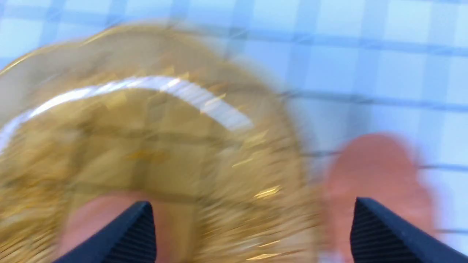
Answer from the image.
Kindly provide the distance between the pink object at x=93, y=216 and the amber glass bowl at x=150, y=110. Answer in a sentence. I'd say 81mm.
